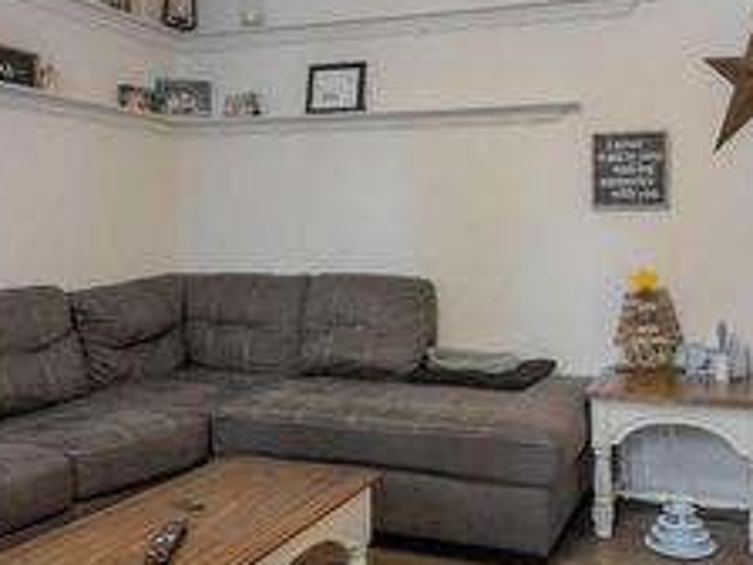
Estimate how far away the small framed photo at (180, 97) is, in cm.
387.7
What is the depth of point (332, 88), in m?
3.672
